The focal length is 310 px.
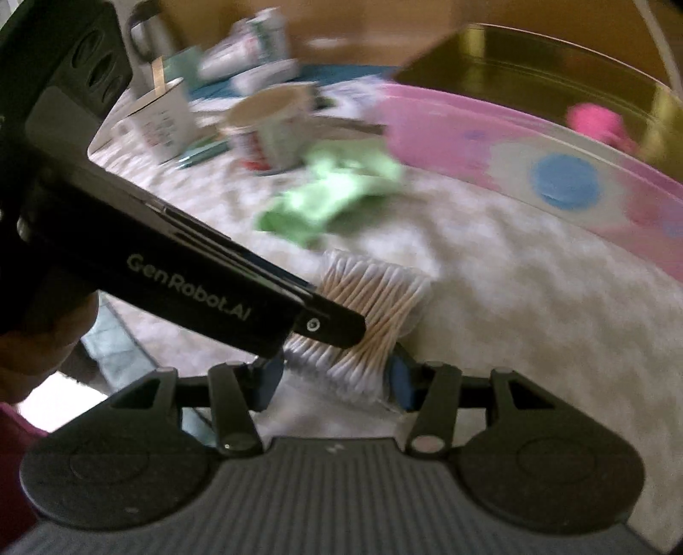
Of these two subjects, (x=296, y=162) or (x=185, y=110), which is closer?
(x=296, y=162)

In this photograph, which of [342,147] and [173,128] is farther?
[173,128]

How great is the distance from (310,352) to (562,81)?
45.1 cm

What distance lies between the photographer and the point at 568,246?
17.0cm

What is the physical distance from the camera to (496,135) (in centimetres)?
17.1

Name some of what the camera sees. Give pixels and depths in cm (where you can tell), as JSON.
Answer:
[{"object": "white carton", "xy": [266, 77], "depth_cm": 40.4}, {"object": "metal flask", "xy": [149, 30]}, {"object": "cup", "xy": [273, 124], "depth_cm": 23.2}]

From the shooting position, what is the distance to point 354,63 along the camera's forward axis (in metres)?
0.472

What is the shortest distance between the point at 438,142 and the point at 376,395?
0.178 meters

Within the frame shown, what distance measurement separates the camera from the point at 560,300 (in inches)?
6.08

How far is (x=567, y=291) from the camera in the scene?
15.6 centimetres

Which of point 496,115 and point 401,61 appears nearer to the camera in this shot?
point 496,115

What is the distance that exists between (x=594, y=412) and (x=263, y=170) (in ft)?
1.005

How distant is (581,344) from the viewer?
0.138 meters

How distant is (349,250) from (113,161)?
472mm

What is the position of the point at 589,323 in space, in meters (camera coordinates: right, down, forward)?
(0.150, 0.025, 0.142)

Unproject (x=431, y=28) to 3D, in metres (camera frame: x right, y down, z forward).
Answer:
(0.148, -0.393, 0.361)

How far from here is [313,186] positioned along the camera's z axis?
0.215m

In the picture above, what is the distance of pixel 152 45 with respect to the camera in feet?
1.540
